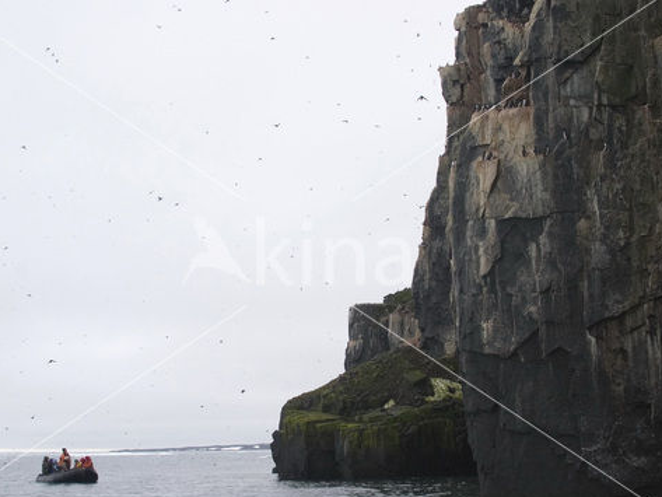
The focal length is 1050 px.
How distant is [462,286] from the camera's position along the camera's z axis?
2290 inches

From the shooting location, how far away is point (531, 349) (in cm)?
5346

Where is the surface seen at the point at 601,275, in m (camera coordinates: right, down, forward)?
(13.02, 1.28, 51.19)

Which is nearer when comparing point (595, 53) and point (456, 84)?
point (595, 53)

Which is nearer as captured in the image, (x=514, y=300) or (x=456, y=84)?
(x=514, y=300)

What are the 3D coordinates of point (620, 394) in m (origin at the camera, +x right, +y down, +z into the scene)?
(13.94, 7.01, 51.10)

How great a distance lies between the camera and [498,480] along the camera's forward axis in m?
55.4

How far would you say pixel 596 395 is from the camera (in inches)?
2036

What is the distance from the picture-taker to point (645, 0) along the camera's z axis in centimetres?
5210

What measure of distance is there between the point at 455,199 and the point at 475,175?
2.86 meters

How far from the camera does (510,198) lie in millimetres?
54406

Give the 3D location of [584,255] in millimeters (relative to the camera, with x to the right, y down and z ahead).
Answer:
(12384, 343, 51893)

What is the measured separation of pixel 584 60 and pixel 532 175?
6.16 metres

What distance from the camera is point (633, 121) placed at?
51.2 m

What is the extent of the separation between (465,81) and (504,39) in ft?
45.9

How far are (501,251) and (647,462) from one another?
12.6 metres

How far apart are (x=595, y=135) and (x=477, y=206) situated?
24.5 feet

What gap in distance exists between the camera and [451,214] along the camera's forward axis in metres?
60.1

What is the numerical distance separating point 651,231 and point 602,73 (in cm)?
814

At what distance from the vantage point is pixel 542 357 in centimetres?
5300
